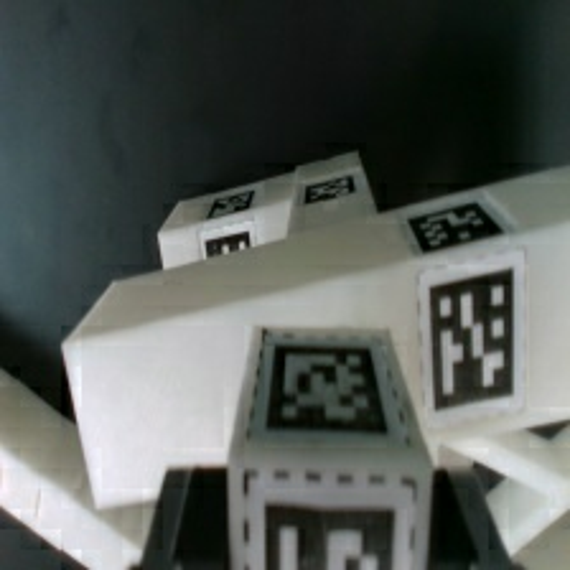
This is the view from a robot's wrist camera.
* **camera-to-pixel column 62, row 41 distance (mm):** 196
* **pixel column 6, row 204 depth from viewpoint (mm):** 214
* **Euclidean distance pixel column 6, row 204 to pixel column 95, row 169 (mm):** 52
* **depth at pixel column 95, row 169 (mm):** 207
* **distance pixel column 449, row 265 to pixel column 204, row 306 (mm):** 64
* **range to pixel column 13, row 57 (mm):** 199
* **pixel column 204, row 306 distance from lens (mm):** 110
